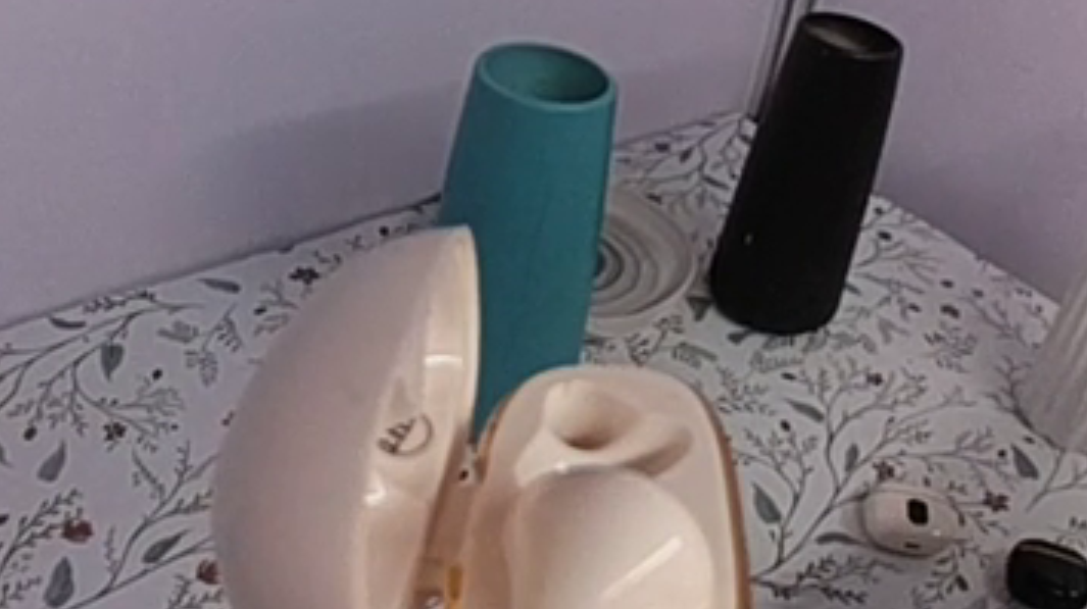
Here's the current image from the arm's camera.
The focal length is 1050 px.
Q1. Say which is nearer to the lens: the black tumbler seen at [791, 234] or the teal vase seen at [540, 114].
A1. the teal vase

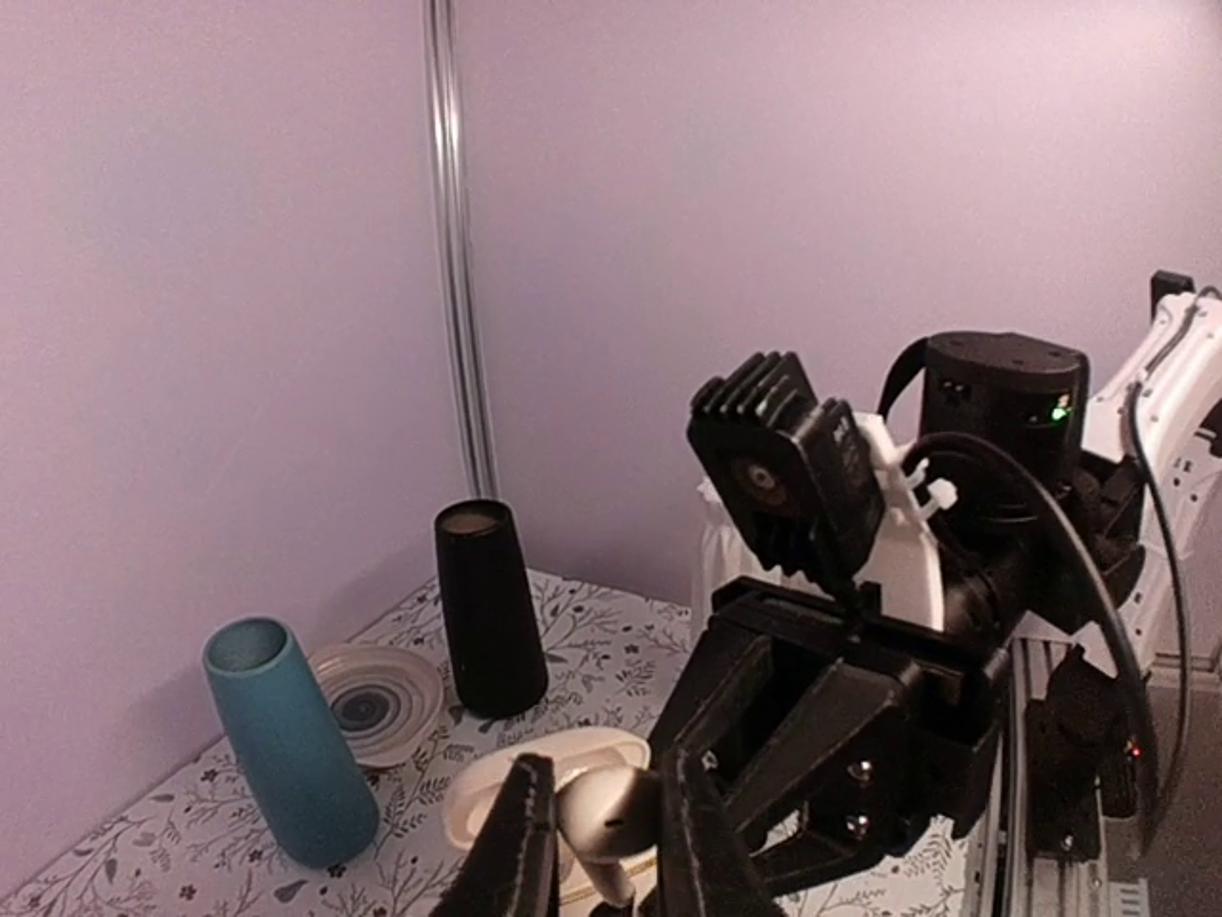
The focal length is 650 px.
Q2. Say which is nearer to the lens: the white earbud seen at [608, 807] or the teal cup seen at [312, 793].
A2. the white earbud

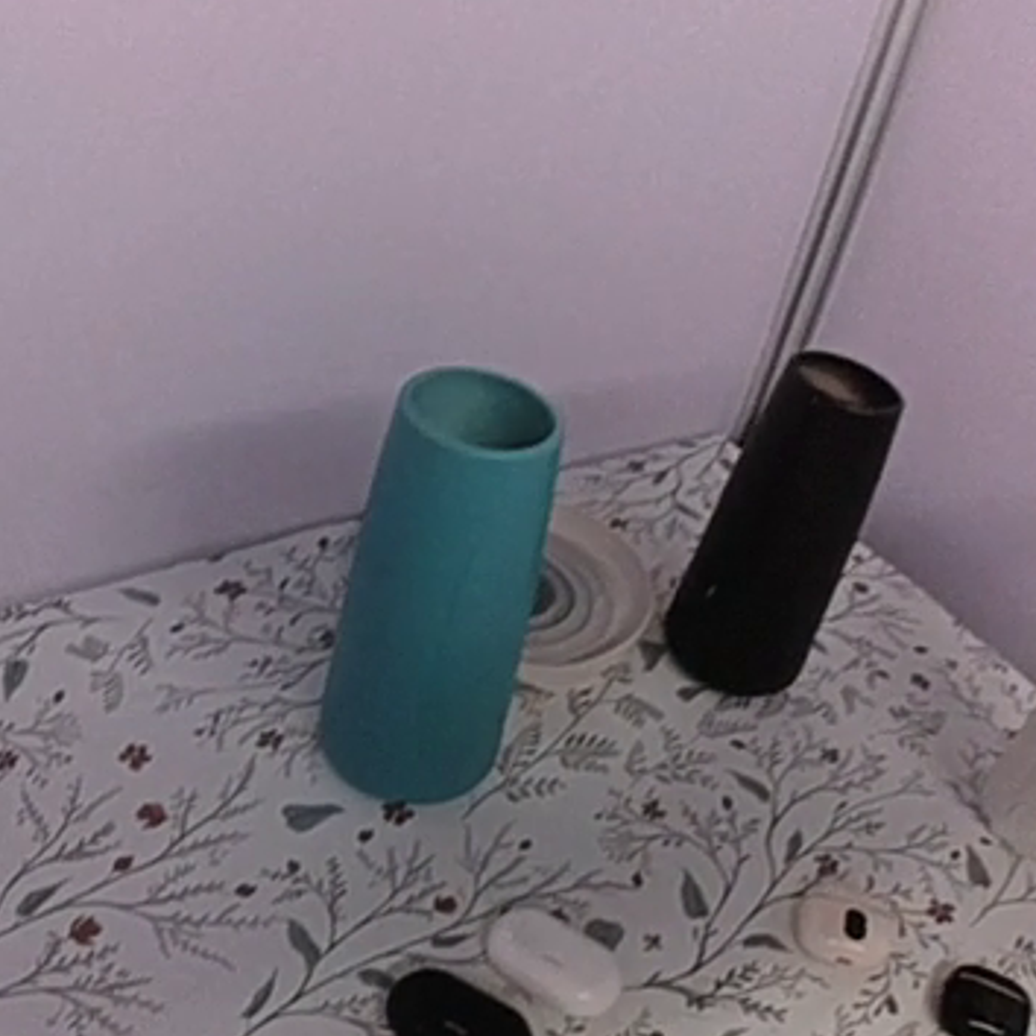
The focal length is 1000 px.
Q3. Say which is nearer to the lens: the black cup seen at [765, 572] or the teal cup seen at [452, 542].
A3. the teal cup

